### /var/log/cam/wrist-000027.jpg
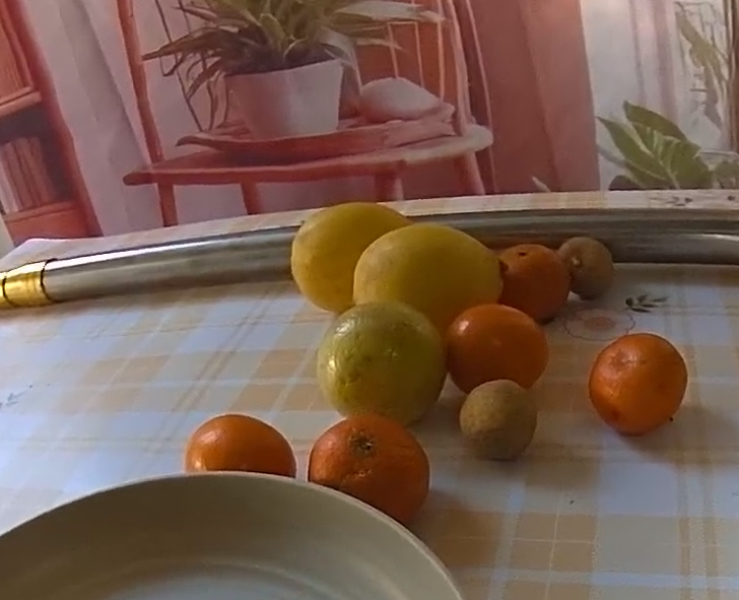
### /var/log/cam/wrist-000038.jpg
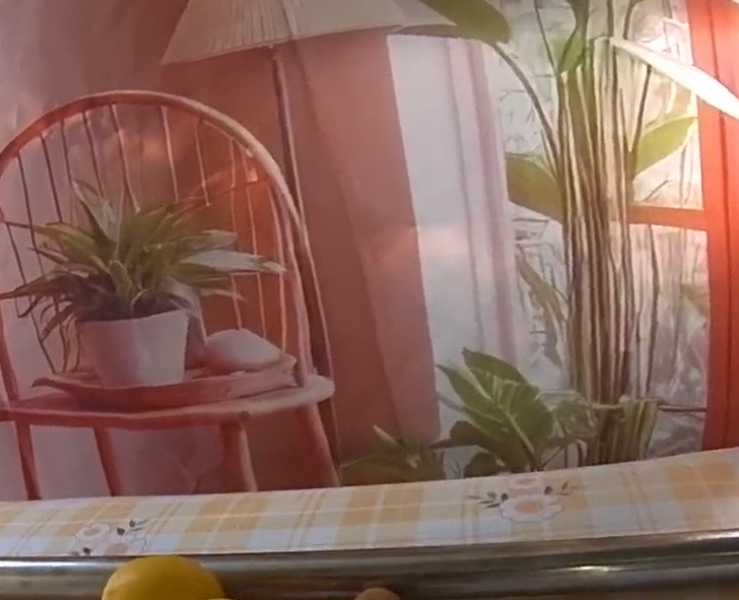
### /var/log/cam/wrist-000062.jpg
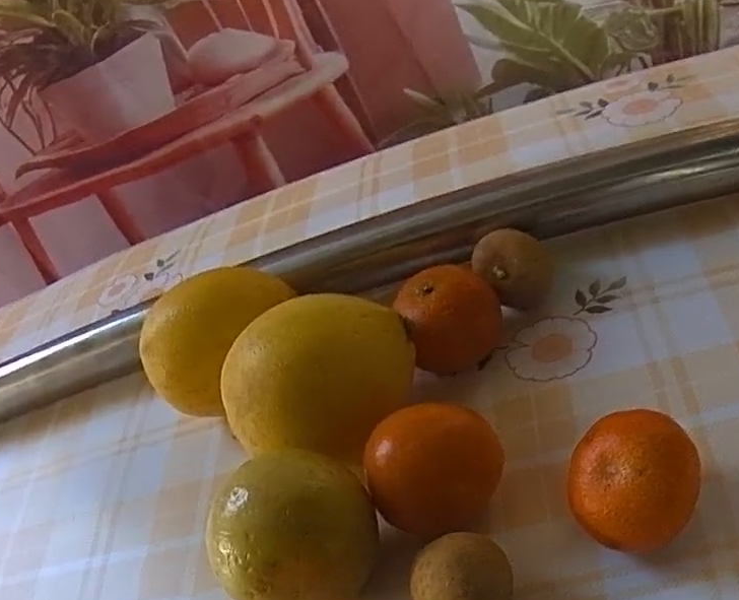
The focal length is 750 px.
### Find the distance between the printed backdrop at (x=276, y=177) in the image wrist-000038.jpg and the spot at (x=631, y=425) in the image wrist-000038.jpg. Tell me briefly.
Roughly 435 millimetres in a straight line.

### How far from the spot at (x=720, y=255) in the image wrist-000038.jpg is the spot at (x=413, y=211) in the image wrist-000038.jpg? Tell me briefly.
About 300 millimetres.

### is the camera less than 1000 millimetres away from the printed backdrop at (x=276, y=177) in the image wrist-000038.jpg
Yes.

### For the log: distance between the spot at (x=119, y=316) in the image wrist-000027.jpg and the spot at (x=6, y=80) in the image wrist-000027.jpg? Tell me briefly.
approx 684 millimetres

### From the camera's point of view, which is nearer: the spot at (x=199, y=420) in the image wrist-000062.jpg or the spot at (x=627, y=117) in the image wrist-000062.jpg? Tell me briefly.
Going with the spot at (x=199, y=420) in the image wrist-000062.jpg.

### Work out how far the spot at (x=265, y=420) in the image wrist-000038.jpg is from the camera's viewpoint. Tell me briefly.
Roughly 832 millimetres from the viewpoint.

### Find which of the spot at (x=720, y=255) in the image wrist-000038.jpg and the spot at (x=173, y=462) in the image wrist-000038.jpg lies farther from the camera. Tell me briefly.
Looks like the spot at (x=173, y=462) in the image wrist-000038.jpg.

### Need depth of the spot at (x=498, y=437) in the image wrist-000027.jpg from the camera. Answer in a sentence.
Its depth is about 248 millimetres.

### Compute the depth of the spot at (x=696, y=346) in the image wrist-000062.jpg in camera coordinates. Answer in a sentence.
That's 226 millimetres.

